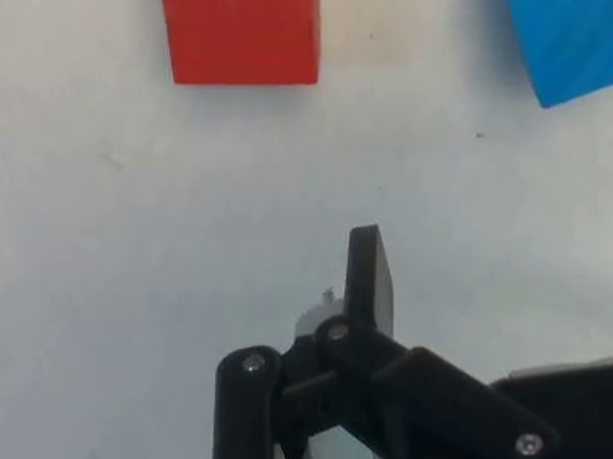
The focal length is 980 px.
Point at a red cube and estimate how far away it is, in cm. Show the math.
Pixel: (241, 13)
Opposite edges: (167, 20), (317, 20)
Size in the image = 317 - 167 = 150 px
True size: about 4.9 cm
Distance = focal length * true size / size in the image = 980 * 4.9 / 150 = 32.0 cm
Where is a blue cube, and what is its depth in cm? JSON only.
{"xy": [589, 25], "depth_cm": 33.5}
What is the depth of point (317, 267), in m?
0.44
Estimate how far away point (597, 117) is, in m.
0.41
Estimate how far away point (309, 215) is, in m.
0.43
